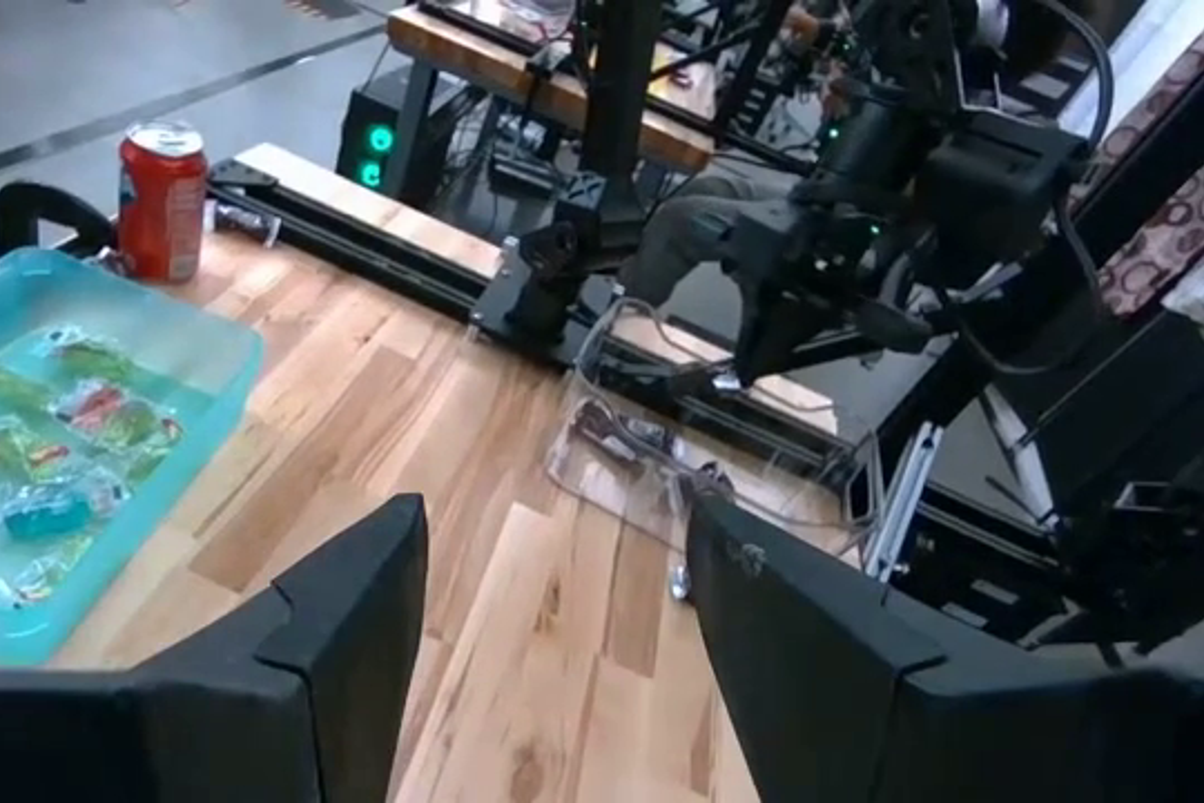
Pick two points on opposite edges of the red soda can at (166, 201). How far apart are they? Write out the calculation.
True size ≈ 6.1 cm
Opposite edges: (121, 200), (201, 203)
Apparent size = sqrt((201 - 121)^2 + (203 - 200)^2) = 80 px
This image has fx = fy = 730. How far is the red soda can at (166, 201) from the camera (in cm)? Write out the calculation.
Distance from the camera = focal length * true size / apparent size = 730 * 6.1 / 80 = 55.7 cm
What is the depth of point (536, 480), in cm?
59.8
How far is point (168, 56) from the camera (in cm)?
313.5
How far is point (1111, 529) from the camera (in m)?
0.682
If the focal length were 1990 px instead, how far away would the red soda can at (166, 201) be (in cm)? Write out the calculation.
Distance from the camera = focal length * true size / apparent size = 1990 * 6.1 / 80 = 151.7 cm
